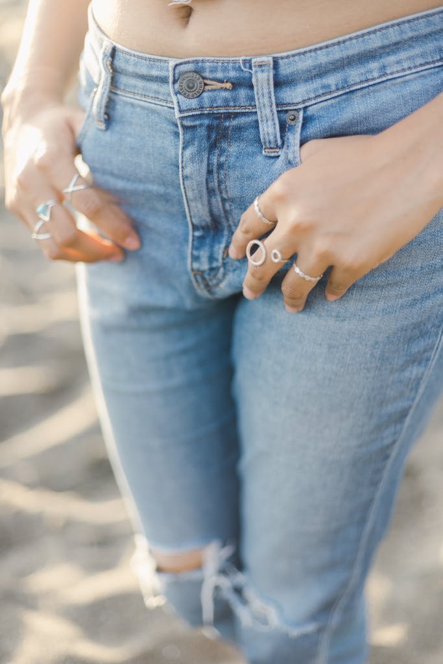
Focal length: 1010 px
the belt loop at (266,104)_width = 0.01m.
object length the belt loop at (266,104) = 0.05m.
